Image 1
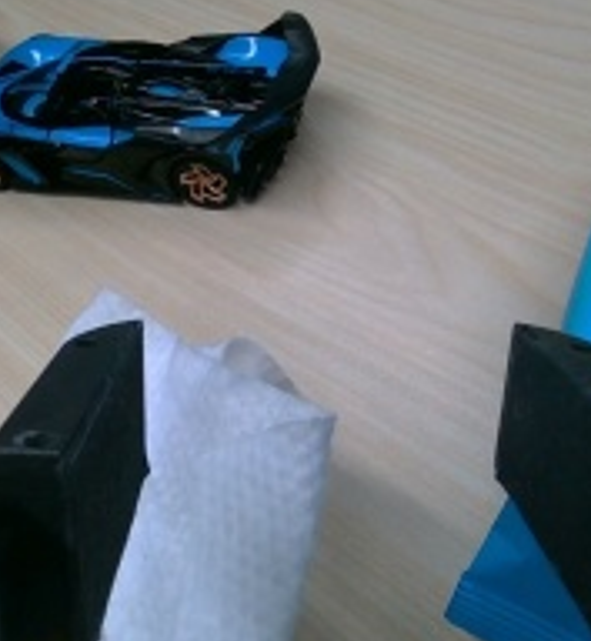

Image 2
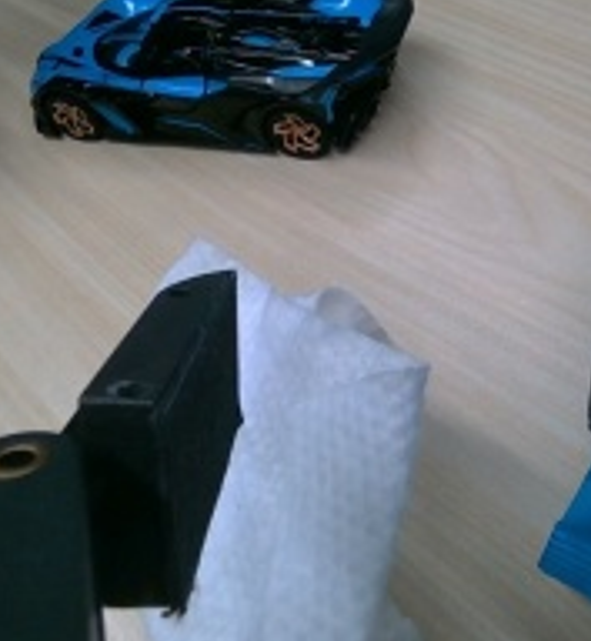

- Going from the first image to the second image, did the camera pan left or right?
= left
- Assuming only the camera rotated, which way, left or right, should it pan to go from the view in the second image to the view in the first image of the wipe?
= right
